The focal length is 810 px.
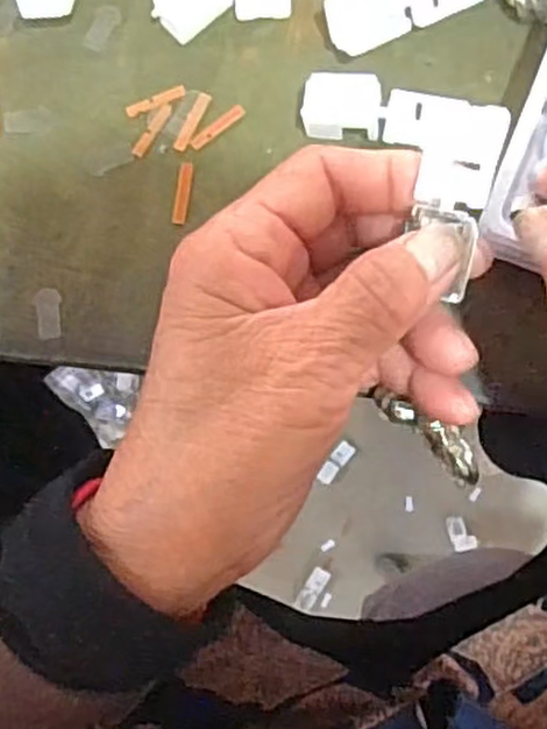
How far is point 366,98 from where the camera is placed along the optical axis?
0.273 metres

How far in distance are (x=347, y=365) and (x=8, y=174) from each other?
153 millimetres

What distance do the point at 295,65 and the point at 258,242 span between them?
0.344 feet

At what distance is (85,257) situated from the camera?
0.279 m

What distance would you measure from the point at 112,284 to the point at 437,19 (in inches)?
5.76

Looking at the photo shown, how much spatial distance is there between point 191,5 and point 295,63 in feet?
0.135

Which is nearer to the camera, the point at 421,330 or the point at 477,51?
the point at 421,330

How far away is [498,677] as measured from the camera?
374mm

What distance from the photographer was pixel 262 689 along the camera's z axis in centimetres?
35.3

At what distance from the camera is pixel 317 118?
27.5cm

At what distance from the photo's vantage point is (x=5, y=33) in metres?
0.293

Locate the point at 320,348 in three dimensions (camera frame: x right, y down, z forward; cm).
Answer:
(1.2, -0.4, 20.3)

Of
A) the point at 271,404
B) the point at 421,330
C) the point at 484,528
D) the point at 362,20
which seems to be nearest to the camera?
the point at 271,404

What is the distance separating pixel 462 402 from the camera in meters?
0.229

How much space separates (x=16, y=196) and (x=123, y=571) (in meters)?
0.146

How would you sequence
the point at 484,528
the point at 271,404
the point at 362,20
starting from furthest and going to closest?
1. the point at 484,528
2. the point at 362,20
3. the point at 271,404

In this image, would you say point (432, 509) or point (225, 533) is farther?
point (432, 509)

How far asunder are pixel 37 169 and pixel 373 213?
125 millimetres

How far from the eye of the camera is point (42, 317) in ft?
0.906

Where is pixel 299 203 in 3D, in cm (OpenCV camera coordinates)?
(0.7, -4.4, 22.3)

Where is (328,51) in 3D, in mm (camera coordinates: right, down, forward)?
(19, -111, 288)

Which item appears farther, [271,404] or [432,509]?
[432,509]

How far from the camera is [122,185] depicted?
11.11 inches
